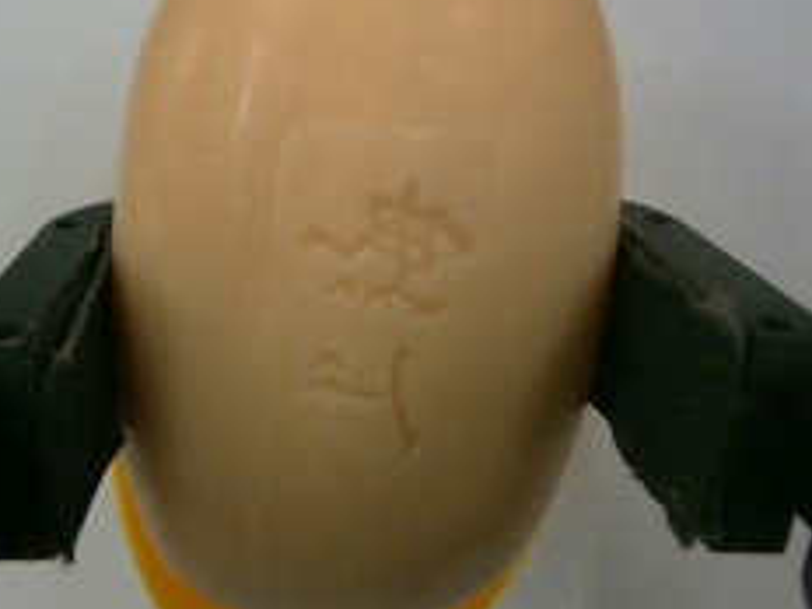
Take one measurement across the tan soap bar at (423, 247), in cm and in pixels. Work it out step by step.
Real size ≈ 5.5 cm
Edges: (113, 239), (610, 253)
Size in pixels = √((610 - 113)² + (253 - 239)²) = 497 px
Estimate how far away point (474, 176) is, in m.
0.07
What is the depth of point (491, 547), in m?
0.09
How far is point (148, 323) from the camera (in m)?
0.08
